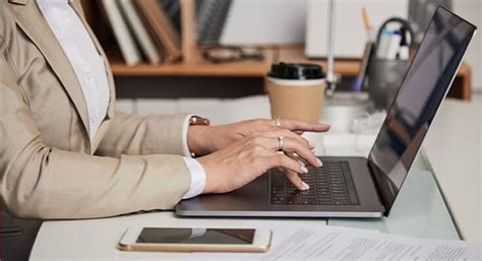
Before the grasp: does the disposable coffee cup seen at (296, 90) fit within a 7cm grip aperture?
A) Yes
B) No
B)
